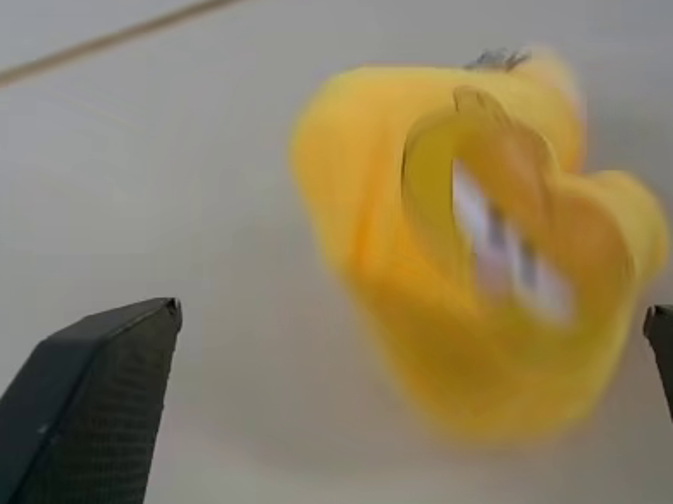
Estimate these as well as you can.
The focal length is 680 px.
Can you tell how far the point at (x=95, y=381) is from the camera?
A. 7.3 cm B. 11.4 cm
A

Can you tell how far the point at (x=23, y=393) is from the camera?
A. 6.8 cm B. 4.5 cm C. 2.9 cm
A

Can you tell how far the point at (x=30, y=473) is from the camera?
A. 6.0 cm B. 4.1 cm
A

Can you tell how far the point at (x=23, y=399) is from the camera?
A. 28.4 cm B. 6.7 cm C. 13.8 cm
B

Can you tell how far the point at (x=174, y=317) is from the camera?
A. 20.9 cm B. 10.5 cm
B

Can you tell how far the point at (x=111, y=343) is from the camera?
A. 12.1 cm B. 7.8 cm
B

